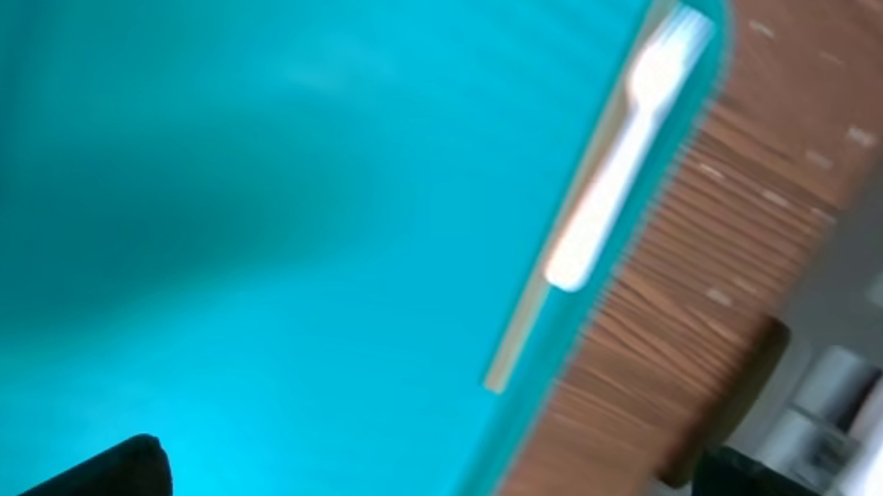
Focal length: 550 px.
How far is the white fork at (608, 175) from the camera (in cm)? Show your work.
Physical size ≈ 16.2 cm
Endpoints: (553, 285), (692, 10)
Apparent size = √((692 - 553)² + (285 - 10)²) = 308 px
Depth = focal length · physical size / apparent size = 550 · 16.2 / 308 = 28.9 cm
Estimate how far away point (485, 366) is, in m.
0.327
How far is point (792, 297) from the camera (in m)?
0.408
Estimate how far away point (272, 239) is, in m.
0.254
